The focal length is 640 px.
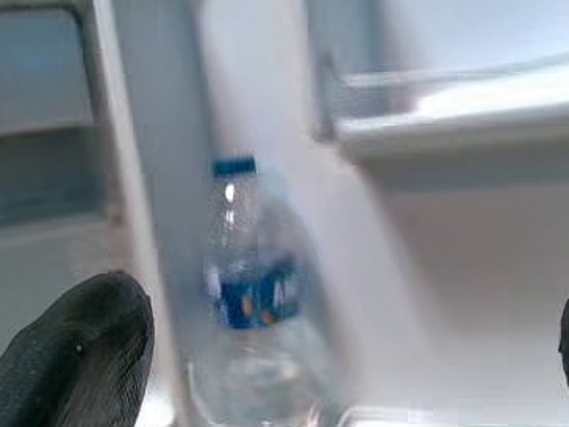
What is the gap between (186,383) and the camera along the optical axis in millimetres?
438

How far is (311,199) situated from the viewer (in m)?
0.42

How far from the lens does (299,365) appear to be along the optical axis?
0.42 meters

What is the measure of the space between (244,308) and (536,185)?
0.19m

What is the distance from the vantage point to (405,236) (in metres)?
0.40

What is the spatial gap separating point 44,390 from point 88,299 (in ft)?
0.07

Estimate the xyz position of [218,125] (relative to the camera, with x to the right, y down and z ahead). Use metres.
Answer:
(-0.045, -0.059, 0.439)

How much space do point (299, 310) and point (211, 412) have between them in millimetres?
97

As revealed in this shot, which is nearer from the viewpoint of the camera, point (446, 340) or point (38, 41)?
point (446, 340)

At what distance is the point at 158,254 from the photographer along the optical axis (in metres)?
0.43

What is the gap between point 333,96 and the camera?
1.222 feet

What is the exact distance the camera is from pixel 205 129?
442 mm

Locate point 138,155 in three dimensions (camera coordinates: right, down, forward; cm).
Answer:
(-9.3, -3.7, 41.3)

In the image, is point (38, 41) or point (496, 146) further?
point (38, 41)

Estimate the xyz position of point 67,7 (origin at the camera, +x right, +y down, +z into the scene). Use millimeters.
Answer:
(-195, -185, 588)

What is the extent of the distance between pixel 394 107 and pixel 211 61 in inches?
5.47

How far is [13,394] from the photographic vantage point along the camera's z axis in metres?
0.07

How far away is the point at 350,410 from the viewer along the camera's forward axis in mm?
429

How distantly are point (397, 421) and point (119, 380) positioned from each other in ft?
1.19

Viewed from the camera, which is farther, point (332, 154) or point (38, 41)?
point (38, 41)

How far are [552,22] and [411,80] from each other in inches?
3.10
